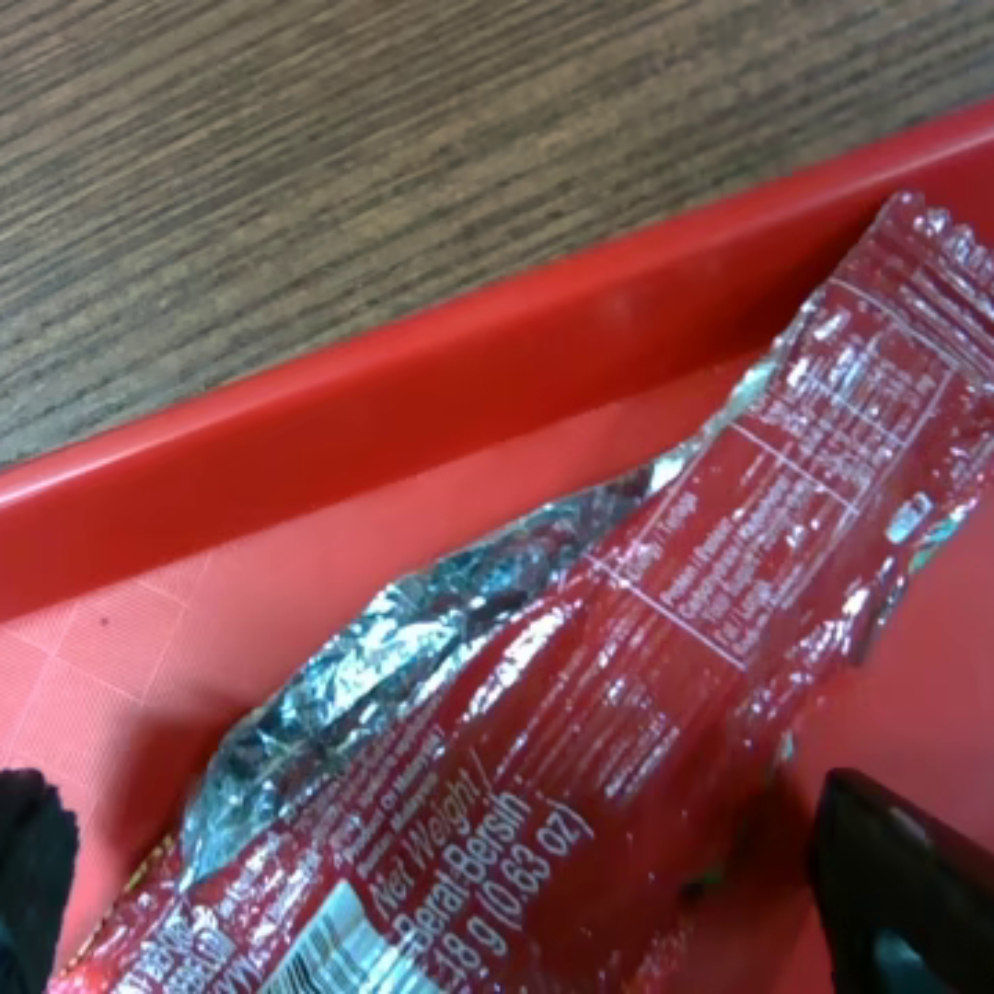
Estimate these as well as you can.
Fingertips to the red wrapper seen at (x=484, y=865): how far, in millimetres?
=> Around 8 millimetres, I'd say.
